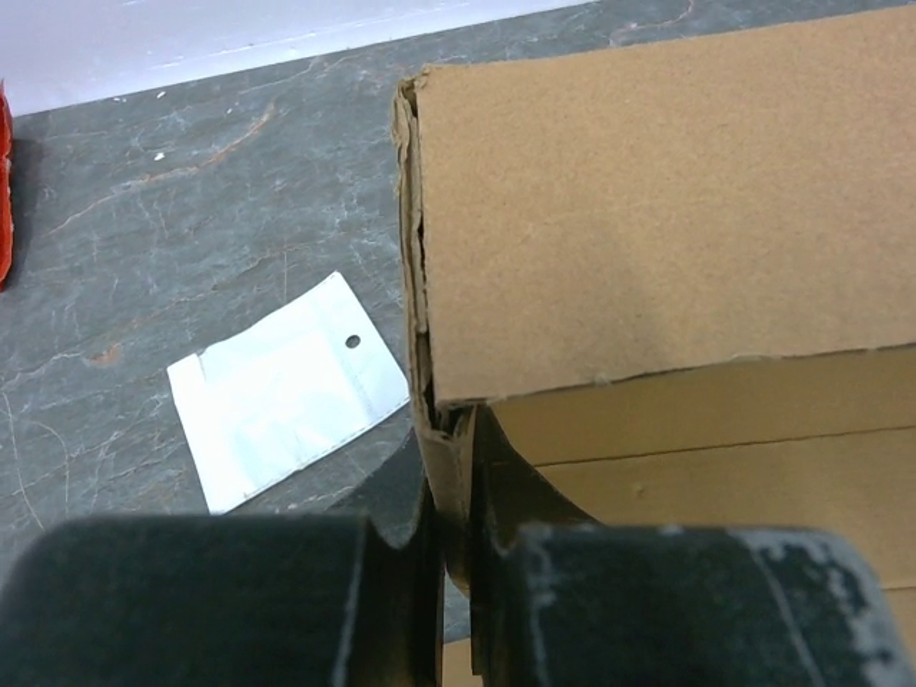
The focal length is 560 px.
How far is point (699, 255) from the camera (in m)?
0.066
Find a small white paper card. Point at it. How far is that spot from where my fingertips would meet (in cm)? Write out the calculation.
Where the fingertips would meet: pixel (457, 418), depth ≈ 14.9 cm
Small white paper card: pixel (278, 394), depth ≈ 27.8 cm
Ahead = object depth - fingertip depth = 27.8 - 14.9 = 12.9 cm
Right of the fingertips ≈ -9.1 cm
Down from the fingertips ≈ 0.5 cm
Distance = sqrt(ahead^2 + right^2 + down^2) = sqrt(12.9^2 + (-9.1)^2 + 0.5^2) = 15.8 cm
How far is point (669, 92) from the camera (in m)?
0.080
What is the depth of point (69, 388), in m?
0.301
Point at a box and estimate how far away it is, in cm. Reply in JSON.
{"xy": [660, 236], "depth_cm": 6.8}
